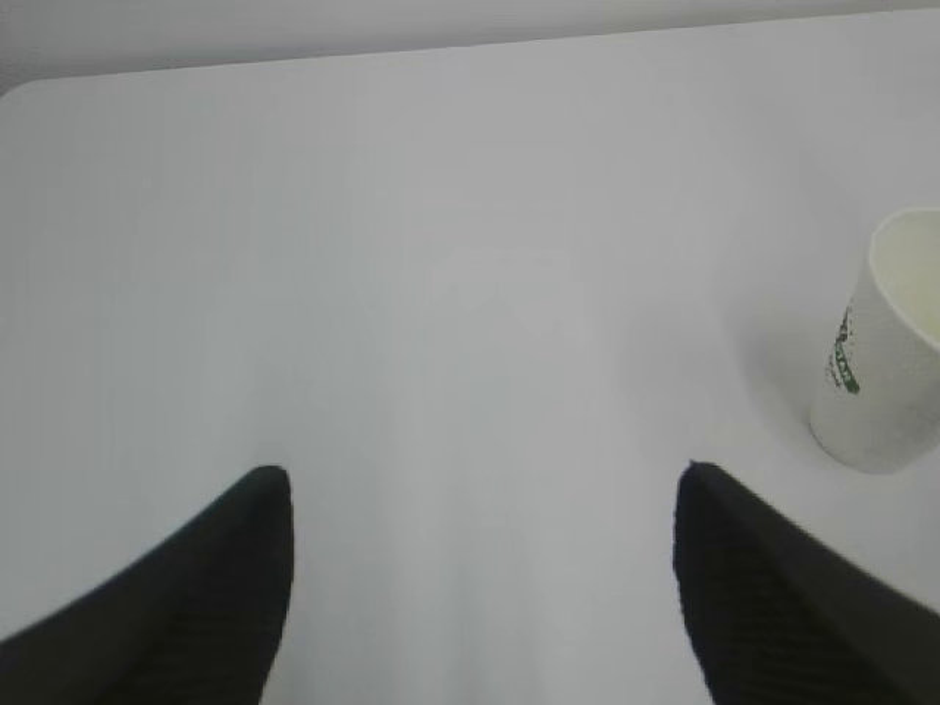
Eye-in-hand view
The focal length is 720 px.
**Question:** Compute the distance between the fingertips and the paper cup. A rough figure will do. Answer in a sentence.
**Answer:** The gap from the gripper tips to the paper cup is around 26 cm.

